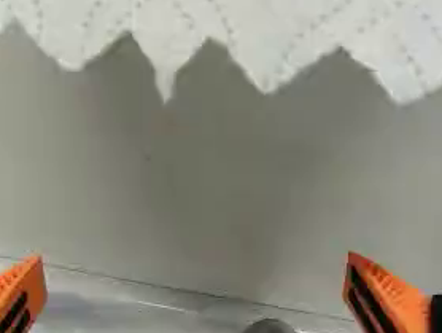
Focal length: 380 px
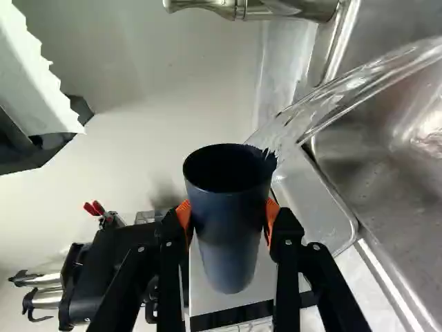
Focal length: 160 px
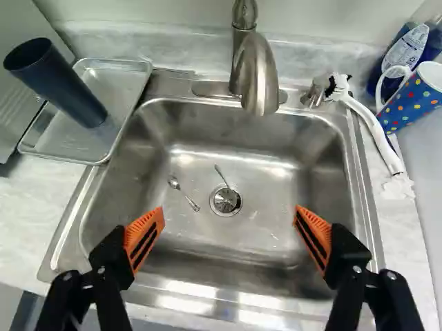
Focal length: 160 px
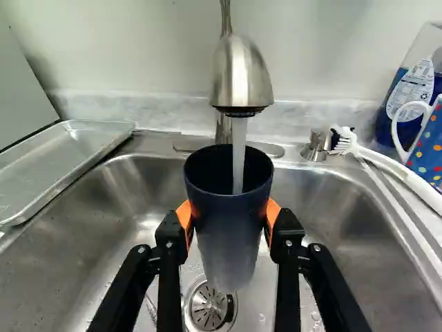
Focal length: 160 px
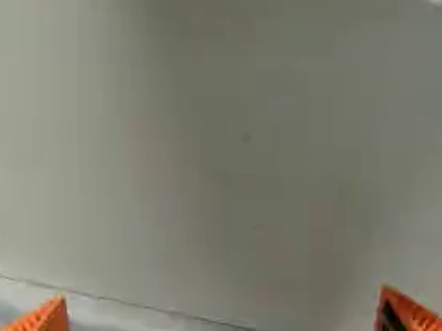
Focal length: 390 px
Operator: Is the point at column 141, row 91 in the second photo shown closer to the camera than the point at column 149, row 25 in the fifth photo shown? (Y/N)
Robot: N
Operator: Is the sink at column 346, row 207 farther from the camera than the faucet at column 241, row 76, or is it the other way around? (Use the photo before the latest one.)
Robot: the sink
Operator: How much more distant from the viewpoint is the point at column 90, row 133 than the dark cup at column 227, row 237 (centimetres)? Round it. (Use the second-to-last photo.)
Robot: about 32 centimetres
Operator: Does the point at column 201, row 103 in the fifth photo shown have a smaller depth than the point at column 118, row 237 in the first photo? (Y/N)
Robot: Y
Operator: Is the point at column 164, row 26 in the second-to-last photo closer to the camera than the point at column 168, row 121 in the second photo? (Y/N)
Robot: Y
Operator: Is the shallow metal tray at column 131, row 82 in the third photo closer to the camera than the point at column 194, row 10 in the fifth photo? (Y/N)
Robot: N
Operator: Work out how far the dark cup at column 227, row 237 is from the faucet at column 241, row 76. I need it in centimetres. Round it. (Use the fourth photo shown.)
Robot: about 12 centimetres
